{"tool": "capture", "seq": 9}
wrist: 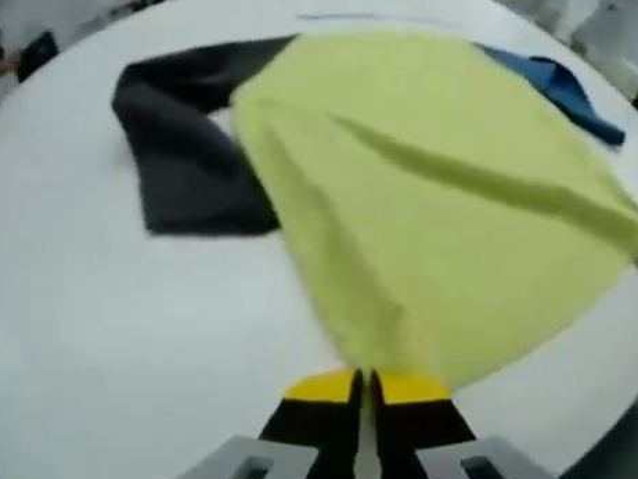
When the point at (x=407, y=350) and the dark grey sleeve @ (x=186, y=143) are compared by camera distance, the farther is the dark grey sleeve @ (x=186, y=143).
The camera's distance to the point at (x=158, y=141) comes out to 17.5 cm.
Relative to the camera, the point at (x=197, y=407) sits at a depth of 11.1 cm.
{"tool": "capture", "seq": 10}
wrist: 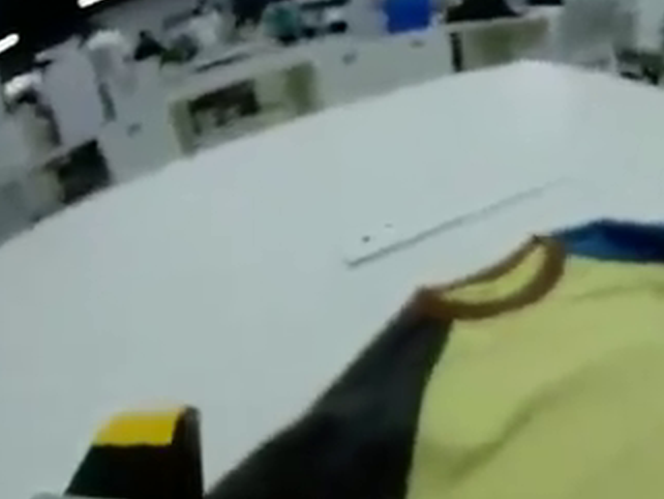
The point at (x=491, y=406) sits 23.3 cm from the camera.
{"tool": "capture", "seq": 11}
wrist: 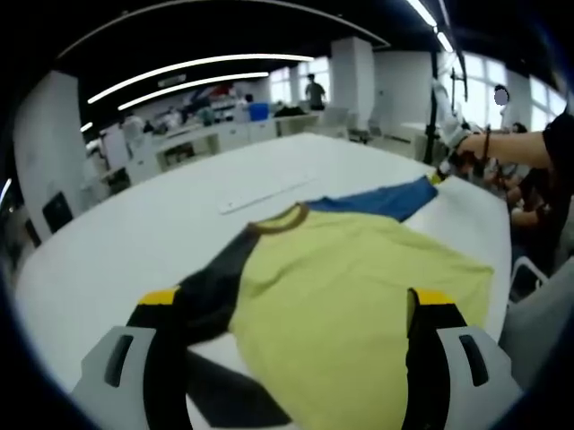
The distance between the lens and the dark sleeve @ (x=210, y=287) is 22.8 cm.
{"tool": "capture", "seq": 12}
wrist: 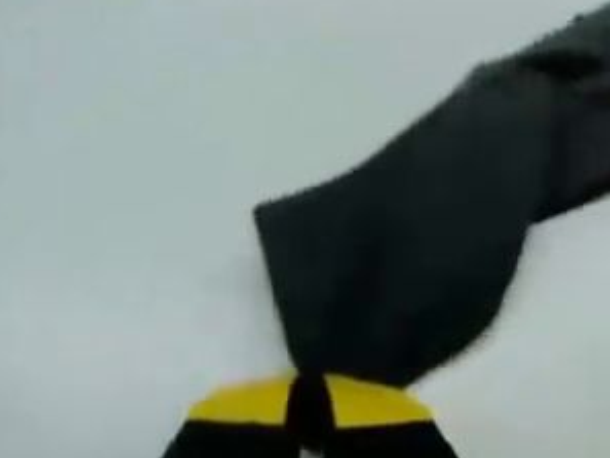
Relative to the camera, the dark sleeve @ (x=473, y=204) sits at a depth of 15.3 cm.
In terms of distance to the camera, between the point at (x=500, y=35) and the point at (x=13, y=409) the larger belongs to the point at (x=500, y=35).
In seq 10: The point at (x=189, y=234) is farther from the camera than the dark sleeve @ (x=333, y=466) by 35.2 cm.
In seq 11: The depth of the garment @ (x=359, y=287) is 23.3 cm.
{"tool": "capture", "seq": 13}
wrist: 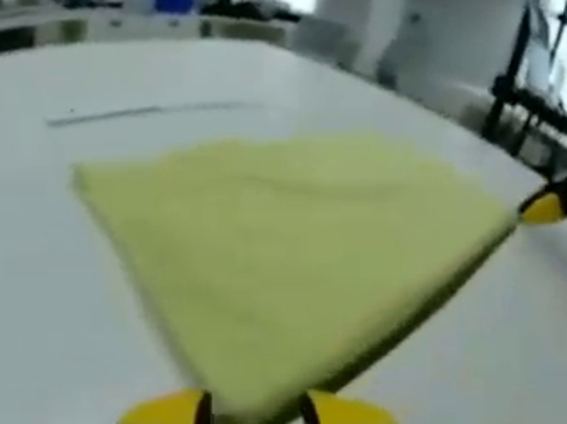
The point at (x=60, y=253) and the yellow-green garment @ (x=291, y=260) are 12.8 cm apart.
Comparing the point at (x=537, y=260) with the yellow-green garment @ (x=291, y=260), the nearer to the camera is the yellow-green garment @ (x=291, y=260).
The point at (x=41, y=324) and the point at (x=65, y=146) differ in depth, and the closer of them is the point at (x=41, y=324).
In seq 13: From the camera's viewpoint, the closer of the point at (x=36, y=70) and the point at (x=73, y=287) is the point at (x=73, y=287).
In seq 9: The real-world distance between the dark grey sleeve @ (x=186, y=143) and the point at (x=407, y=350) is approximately 17.8 cm.
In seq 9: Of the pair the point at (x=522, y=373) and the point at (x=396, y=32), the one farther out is the point at (x=396, y=32).
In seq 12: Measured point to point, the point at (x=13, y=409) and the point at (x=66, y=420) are 3.0 cm apart.
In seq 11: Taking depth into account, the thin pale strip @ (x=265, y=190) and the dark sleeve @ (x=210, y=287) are 32.4 cm apart.
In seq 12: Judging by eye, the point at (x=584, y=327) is 13.3 cm from the camera.
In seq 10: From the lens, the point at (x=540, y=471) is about 19.0 cm away.
